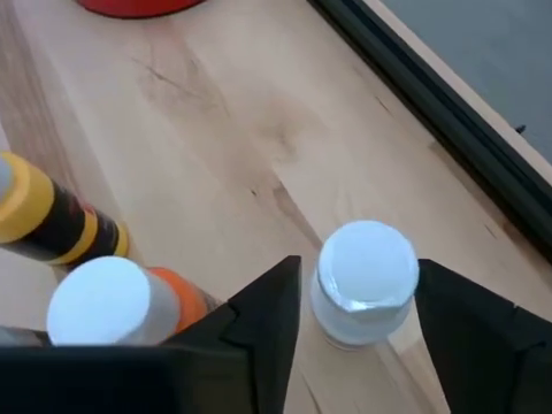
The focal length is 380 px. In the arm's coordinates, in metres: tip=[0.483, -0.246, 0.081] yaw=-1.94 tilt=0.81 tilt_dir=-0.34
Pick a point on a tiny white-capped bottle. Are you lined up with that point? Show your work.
Tiny white-capped bottle: pixel (367, 276)
Going straight down, the gripper lands at: (361, 272)
Offset right in the picture ≈ 0.001 m
Offset up in the picture ≈ -0.004 m
Picture right, in the arm's axes = (cos(yaw), sin(yaw)) = (cos(-1.94), sin(-1.94)) = (-0.361, -0.933)
Picture up, in the arm's axes = (-sin(yaw), cos(yaw)) = (0.933, -0.361)
Move = offset right × picture right + offset up × picture up = 0.001 × (-0.361, -0.933) + (-0.004) × (0.933, -0.361) = (-0.004, 0.001) m
New position = tip + move = (0.483, -0.246) + (-0.004, 0.001) = (0.479, -0.245) m
Length of the move = √((-0.004)² + 0.001²) = 0.004 m
Lined up (within 0.02 m)? 0.004 < 0.02, so yes
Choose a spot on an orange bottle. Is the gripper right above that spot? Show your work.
Orange bottle: pixel (130, 301)
Going straight down, the gripper lands at: (361, 272)
Offset right in the picture ≈ -0.061 m
Offset up in the picture ≈ -0.011 m
Picture right, in the arm's axes = (cos(yaw), sin(yaw)) = (cos(-1.94), sin(-1.94)) = (-0.361, -0.933)
Picture up, in the arm's axes = (-sin(yaw), cos(yaw)) = (0.933, -0.361)
Move = offset right × picture right + offset up × picture up = -0.061 × (-0.361, -0.933) + (-0.011) × (0.933, -0.361) = (0.012, 0.061) m
New position = tip + move = (0.483, -0.246) + (0.012, 0.061) = (0.495, -0.185) m
Length of the move = √(0.012² + 0.061²) = 0.062 m
Lined up (within 0.02 m)? 0.062 ≥ 0.02, so no
